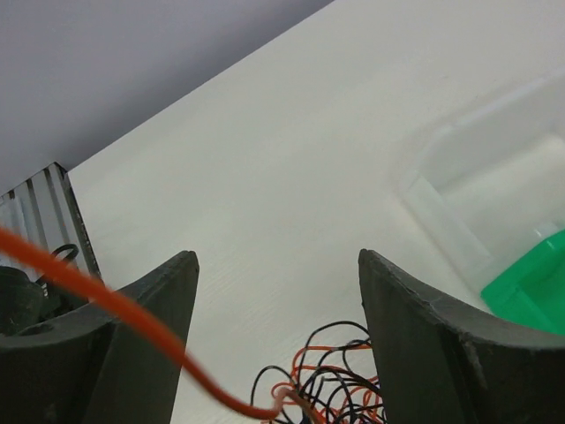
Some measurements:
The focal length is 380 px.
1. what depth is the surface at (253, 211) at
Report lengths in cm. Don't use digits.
Forty-three centimetres.
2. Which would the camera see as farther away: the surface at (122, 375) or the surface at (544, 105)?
The surface at (544, 105).
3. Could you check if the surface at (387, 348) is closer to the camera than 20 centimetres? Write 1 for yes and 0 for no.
1
